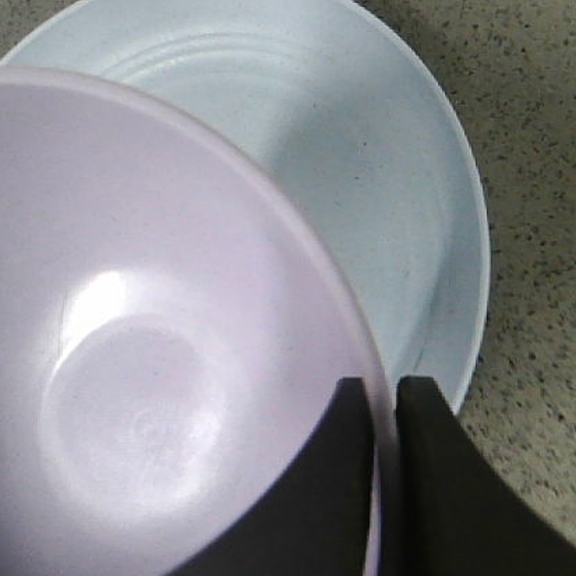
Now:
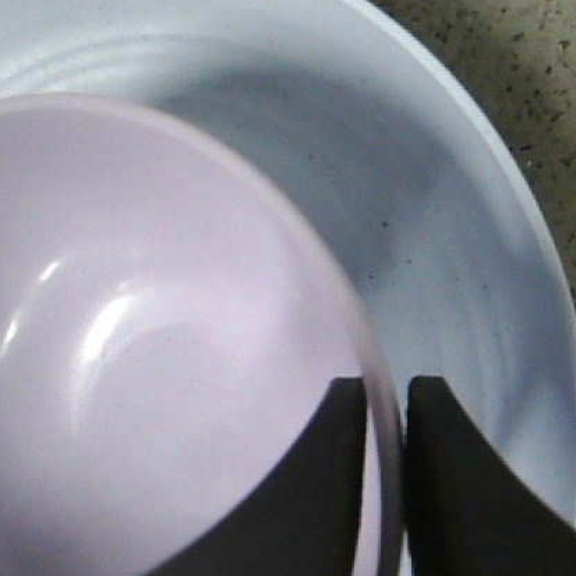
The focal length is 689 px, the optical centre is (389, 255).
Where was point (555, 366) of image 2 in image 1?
[466, 199]
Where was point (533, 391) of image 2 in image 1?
[455, 219]
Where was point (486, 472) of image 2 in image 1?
on the gripper
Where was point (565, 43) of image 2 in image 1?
[474, 25]
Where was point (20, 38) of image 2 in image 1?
[123, 37]
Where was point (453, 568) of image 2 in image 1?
on the gripper
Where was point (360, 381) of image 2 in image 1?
on the gripper
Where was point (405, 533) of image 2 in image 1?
on the gripper
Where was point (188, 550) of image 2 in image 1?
on the gripper
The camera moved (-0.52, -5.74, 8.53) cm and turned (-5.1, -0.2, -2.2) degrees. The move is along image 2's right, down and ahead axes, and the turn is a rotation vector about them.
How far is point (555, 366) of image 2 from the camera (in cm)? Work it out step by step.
Same point in image 1: (466, 199)
Lens distortion: small
With the camera's turn undone = (466, 199) rotated by (5.1, 0.2, 2.2) degrees = (473, 140)
Shift in y = 140 - 366 = -226 px
Pixels from centre = 140 - 255 = -115 px
Depth = (focal length * move down - pixels from centre * move ahead) / shift = (689 * (-5.74) - (-115) * 8.53) / (-226) = (-3954.86 - (-980.95)) / (-226) = -2973.91 / (-226) = 13.2 cm
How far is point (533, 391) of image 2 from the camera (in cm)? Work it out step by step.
Same point in image 1: (455, 219)
Lens distortion: small
With the camera's turn undone = (455, 219) rotated by (5.1, 0.2, 2.2) degrees = (461, 160)
Shift in y = 160 - 391 = -231 px
Pixels from centre = 160 - 255 = -95 px
Depth = (focal length * move down - pixels from centre * move ahead) / shift = (689 * (-5.74) - (-95) * 8.53) / (-231) = (-3954.86 - (-810.35)) / (-231) = -3144.51 / (-231) = 13.6 cm
